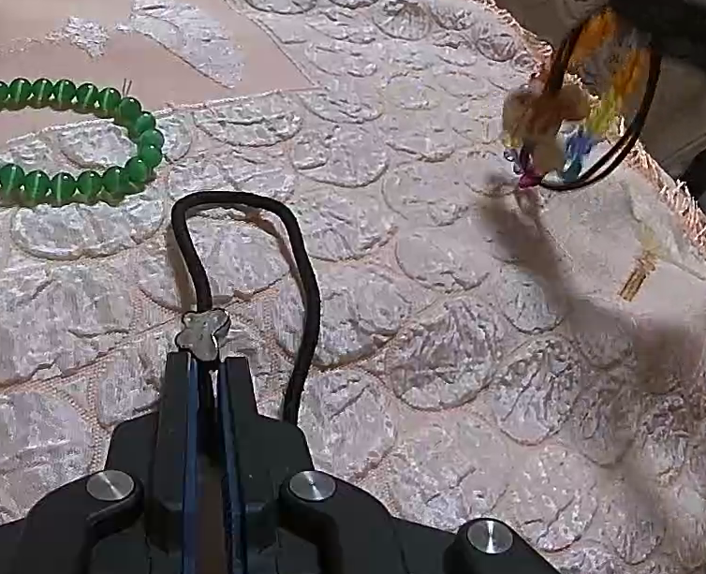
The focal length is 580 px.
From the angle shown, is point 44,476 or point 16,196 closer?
point 44,476

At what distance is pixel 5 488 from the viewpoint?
0.306ft

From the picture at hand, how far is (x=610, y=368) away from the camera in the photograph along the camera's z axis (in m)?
0.196

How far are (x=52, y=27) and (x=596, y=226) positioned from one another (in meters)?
0.251

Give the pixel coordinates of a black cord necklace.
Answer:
[303, 275]

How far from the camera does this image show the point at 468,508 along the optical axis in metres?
0.140

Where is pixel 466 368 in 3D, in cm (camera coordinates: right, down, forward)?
(3.4, 2.4, 16.6)

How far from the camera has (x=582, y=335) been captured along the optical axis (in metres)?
0.200

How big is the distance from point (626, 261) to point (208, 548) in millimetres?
223

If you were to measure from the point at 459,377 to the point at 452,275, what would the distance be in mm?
37

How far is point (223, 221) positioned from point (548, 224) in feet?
0.472

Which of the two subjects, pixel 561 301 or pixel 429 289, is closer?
pixel 429 289

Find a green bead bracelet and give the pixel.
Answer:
(46, 139)

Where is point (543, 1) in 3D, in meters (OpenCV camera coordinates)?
(0.309, -0.405, 0.755)

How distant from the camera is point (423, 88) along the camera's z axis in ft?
0.862

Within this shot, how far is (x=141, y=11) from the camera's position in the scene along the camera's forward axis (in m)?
0.207

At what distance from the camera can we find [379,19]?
0.292 m

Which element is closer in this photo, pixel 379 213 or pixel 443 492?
pixel 443 492

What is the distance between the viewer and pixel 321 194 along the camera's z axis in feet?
0.602
